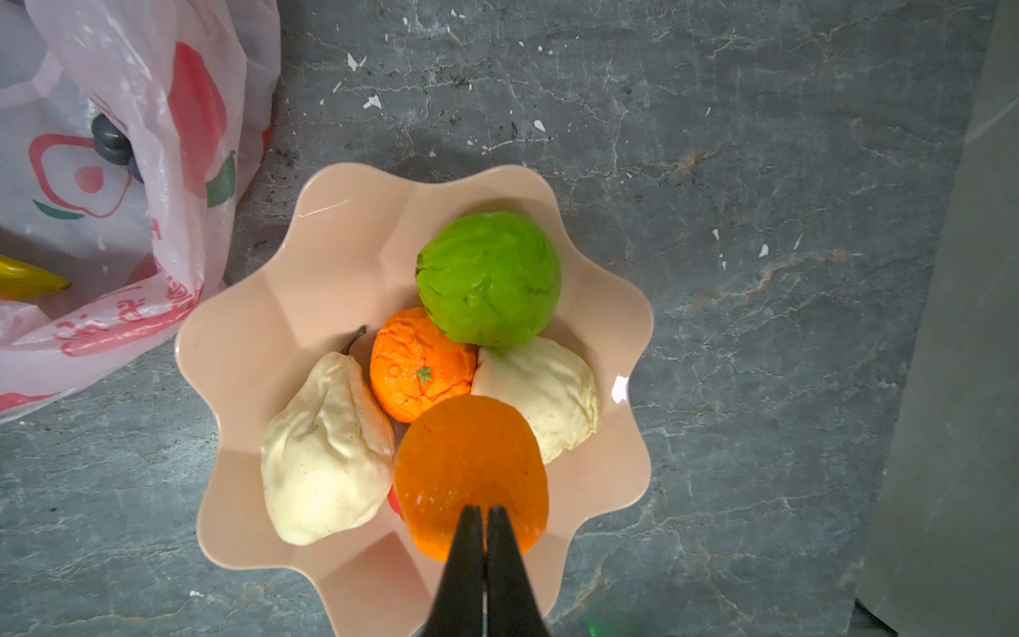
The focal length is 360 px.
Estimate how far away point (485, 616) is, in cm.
6.6
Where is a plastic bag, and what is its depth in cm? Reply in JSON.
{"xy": [175, 65], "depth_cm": 13.1}
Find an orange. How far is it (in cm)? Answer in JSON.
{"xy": [422, 368], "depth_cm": 19.5}
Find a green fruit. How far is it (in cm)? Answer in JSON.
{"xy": [490, 277], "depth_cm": 15.6}
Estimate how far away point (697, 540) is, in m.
0.308
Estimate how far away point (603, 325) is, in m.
0.217
